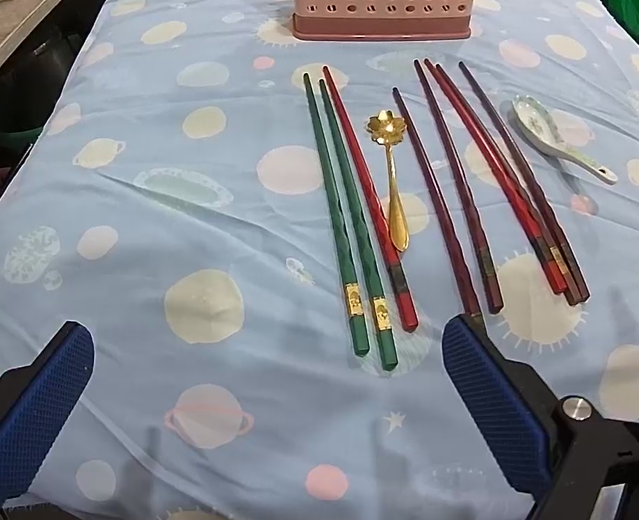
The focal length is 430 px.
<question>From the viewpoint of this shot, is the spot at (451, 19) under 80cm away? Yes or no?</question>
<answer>Yes.</answer>
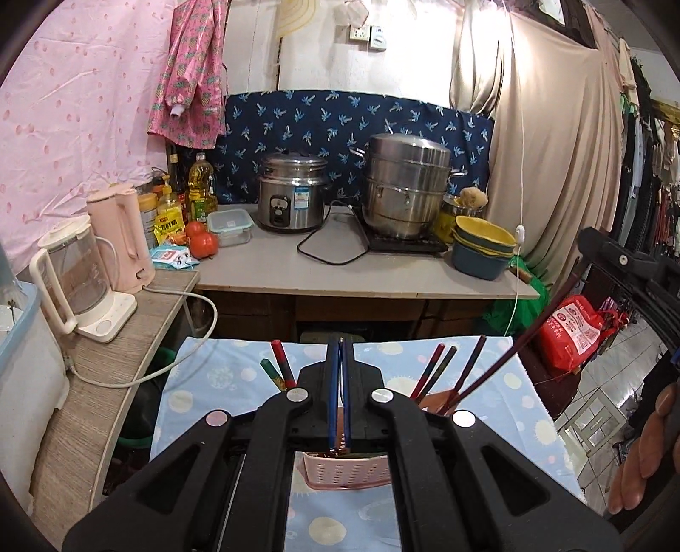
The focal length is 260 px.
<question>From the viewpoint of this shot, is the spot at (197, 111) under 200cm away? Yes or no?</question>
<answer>Yes.</answer>
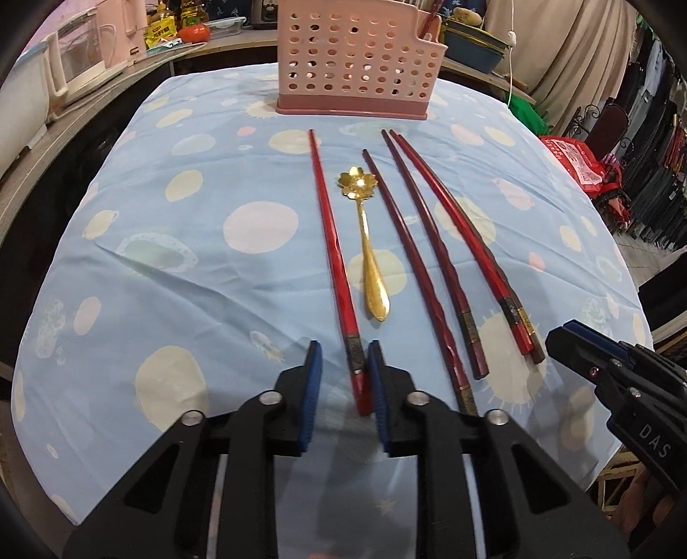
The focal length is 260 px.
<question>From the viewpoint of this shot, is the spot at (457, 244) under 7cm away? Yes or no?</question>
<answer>No.</answer>
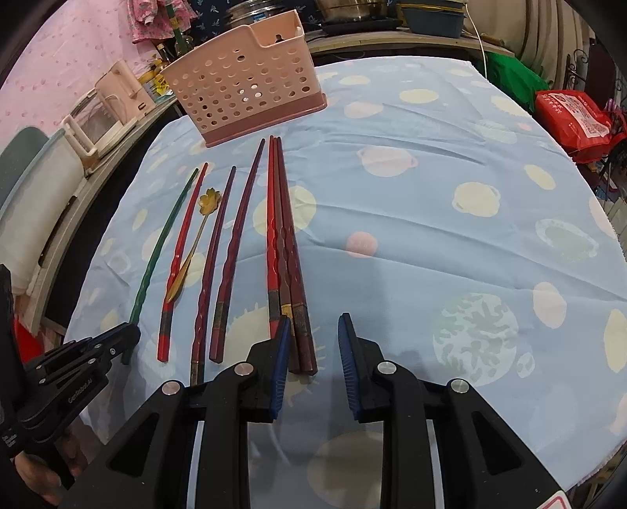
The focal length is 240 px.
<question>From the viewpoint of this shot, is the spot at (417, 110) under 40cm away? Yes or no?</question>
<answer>Yes.</answer>
